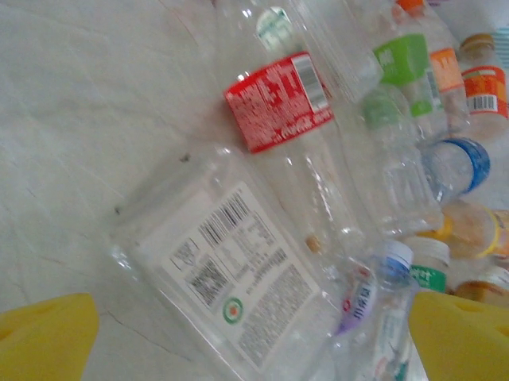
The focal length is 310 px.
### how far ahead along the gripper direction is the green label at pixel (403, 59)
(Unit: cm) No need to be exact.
23 centimetres along the approach axis.

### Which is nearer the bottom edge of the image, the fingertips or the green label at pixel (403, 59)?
The fingertips are closer to the bottom edge than the green label at pixel (403, 59).

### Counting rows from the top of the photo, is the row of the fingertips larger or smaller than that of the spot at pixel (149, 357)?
The row number is smaller for the fingertips.

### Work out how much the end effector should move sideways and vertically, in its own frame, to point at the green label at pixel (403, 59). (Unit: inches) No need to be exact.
Move the gripper 5 inches to the right and 2 inches up.

